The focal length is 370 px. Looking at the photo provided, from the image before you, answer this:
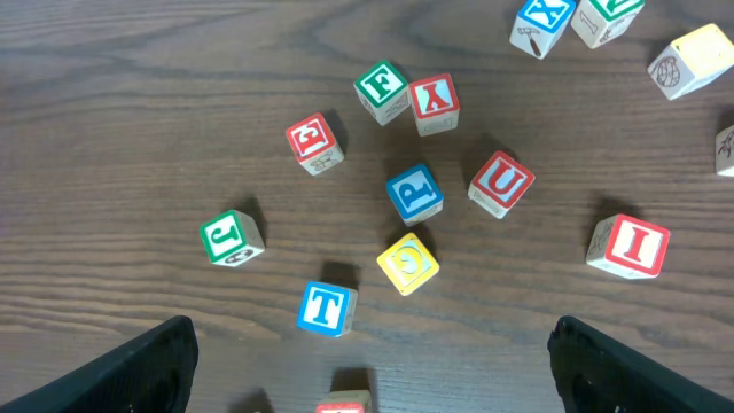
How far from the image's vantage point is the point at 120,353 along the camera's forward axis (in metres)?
0.07

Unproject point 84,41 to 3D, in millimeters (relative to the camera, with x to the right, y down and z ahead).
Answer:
(-285, -165, 368)

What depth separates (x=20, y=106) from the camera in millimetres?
363

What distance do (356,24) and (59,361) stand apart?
1.208ft

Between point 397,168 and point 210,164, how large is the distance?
0.517ft

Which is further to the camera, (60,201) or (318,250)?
(60,201)

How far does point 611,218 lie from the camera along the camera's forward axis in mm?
229

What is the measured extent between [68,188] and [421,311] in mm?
328

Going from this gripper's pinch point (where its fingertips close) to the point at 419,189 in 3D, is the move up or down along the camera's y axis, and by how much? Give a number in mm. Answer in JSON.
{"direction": "up", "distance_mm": 45}

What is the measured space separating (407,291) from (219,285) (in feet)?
0.49

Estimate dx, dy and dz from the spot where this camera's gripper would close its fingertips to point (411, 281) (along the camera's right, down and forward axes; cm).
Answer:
(2.7, 1.3, 14.0)

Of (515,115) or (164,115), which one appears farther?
(164,115)

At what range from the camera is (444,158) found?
0.918 ft

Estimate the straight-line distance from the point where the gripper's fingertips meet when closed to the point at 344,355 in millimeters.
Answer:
180

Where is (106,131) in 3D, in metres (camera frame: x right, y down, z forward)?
(-0.242, -0.070, 0.339)

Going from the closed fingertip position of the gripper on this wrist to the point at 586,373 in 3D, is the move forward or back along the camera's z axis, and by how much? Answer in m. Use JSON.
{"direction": "back", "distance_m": 0.019}

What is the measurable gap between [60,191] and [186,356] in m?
0.34

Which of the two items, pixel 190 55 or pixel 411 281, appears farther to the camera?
pixel 190 55

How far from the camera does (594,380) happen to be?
0.242 ft

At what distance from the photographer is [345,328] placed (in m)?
0.25

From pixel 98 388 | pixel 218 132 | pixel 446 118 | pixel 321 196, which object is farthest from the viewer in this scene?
pixel 218 132

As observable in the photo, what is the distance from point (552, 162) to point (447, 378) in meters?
0.17

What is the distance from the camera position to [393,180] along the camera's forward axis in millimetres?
251

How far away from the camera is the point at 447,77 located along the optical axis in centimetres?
26.1

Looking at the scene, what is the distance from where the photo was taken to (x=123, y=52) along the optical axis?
357 mm

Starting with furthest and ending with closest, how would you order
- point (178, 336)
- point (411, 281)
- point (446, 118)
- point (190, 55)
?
point (190, 55)
point (446, 118)
point (411, 281)
point (178, 336)

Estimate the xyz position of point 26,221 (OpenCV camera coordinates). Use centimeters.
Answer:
(-30.7, 1.3, 33.1)
